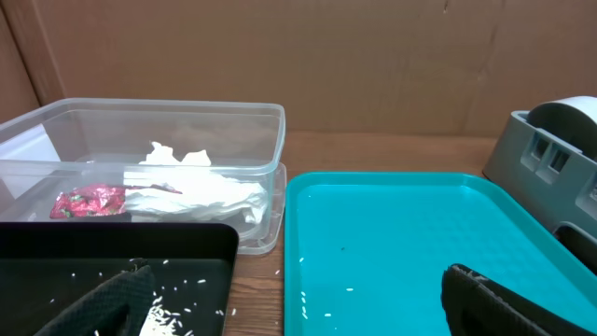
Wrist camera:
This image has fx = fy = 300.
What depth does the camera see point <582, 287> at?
Around 29.5 cm

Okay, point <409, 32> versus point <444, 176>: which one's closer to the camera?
Point <444, 176>

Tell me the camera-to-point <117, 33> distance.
Around 51.6 cm

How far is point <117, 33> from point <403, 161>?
Around 53.6 cm

